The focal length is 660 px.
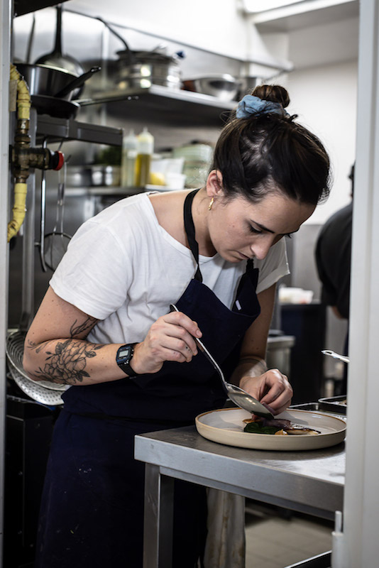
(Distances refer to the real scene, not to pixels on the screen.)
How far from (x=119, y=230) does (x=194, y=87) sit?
238 centimetres

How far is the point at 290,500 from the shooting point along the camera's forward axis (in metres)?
1.00

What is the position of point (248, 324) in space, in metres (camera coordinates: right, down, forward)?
(0.14, 0.09, 1.53)

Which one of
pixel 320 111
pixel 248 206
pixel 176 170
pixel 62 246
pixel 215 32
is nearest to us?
pixel 248 206

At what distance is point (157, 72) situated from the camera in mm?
3340

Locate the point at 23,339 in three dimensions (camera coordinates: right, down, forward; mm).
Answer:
(-530, 178, 2117)

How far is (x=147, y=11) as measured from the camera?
12.4ft

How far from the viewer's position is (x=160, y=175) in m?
3.44

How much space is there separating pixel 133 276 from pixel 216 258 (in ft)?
0.68

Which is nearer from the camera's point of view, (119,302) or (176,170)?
(119,302)

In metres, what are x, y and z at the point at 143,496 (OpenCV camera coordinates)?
(-0.11, 0.49, 1.52)

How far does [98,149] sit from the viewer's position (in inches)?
134

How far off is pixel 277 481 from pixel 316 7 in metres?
3.96

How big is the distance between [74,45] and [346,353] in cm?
212

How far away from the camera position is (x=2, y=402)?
4.95 ft

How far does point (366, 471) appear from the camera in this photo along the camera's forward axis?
0.87m

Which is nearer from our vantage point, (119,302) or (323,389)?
(119,302)

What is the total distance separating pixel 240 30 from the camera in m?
4.34

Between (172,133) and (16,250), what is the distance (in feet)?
4.75

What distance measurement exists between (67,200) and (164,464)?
2298mm

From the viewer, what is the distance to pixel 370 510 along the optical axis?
2.83 feet

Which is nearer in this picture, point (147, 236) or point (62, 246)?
point (147, 236)

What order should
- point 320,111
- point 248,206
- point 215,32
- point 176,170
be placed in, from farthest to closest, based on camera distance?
point 320,111 → point 215,32 → point 176,170 → point 248,206
